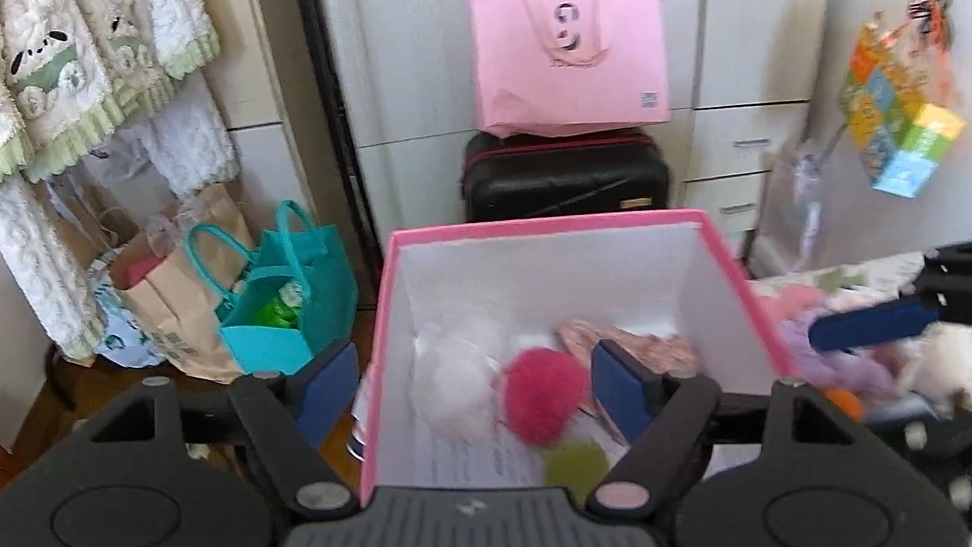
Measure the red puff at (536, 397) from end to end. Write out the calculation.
Physical size: about 5.9 cm
Edge pixels: (514, 432), (565, 352)
Size in the image = sqrt((565 - 514)^2 + (432 - 352)^2) = 95 px
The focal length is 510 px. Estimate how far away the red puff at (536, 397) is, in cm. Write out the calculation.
Distance = focal length * physical size / size in the image = 510 * 5.9 / 95 = 31.7 cm
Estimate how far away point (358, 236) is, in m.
1.16
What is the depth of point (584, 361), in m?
0.31
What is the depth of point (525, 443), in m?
0.30
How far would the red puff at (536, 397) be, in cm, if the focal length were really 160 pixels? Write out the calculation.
Distance = focal length * physical size / size in the image = 160 * 5.9 / 95 = 9.9 cm
